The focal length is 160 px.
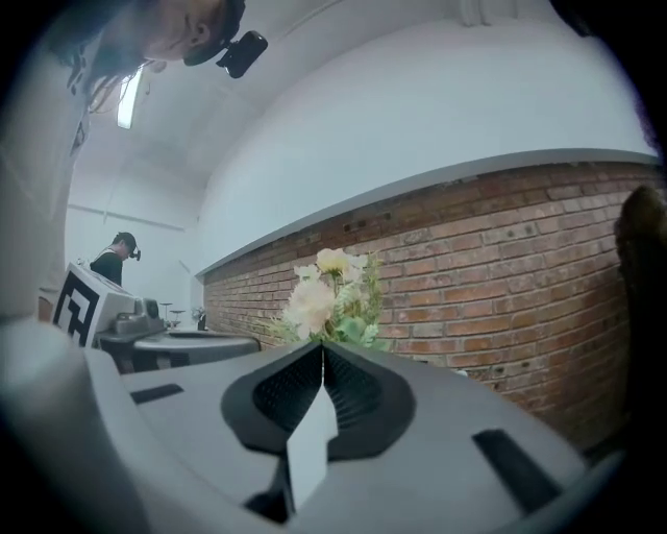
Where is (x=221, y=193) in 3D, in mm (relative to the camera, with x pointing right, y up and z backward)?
(-1193, 825, -1489)

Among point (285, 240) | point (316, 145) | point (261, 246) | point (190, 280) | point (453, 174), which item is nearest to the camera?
point (453, 174)

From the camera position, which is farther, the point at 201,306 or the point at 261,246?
the point at 201,306

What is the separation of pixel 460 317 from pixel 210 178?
11.153ft

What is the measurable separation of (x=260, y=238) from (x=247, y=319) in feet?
2.213

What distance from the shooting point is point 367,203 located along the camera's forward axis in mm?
616

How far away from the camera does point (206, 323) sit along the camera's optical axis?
175.9cm

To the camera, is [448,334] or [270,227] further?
[270,227]

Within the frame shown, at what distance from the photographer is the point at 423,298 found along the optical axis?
51.2cm

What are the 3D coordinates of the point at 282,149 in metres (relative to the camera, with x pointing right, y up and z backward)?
(-0.292, 0.771, -0.879)

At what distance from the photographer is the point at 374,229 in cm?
64.6

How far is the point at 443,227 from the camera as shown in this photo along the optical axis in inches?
19.36

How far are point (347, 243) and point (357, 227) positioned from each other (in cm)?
8.5

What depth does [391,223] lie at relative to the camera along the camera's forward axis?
60.8cm

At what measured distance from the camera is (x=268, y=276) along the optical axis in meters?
1.020

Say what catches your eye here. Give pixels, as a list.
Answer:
- flowers [327, 296]

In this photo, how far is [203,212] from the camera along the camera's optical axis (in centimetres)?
190.8

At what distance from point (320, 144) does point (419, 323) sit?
934mm
